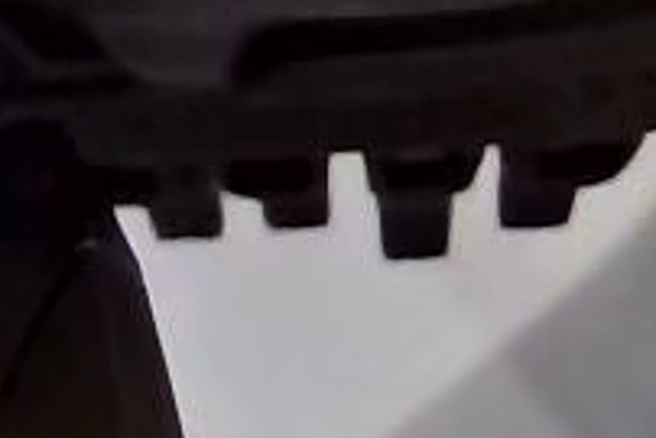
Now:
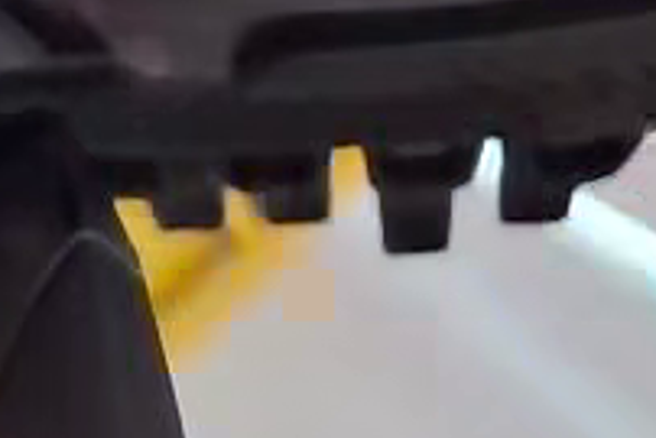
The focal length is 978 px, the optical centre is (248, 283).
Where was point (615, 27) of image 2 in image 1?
on the gripper
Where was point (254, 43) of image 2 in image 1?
on the gripper
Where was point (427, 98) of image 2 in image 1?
on the gripper
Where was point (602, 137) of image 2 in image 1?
on the gripper
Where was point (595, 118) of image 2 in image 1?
on the gripper
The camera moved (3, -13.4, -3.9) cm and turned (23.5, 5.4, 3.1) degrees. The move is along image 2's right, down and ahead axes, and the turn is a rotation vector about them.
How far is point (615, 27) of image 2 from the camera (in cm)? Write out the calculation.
In image 1: it moves with the camera, so can't triangulate
Depth ≈ 7.9 cm
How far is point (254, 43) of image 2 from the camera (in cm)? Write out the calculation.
In image 1: it moves with the camera, so can't triangulate
Depth ≈ 7.5 cm
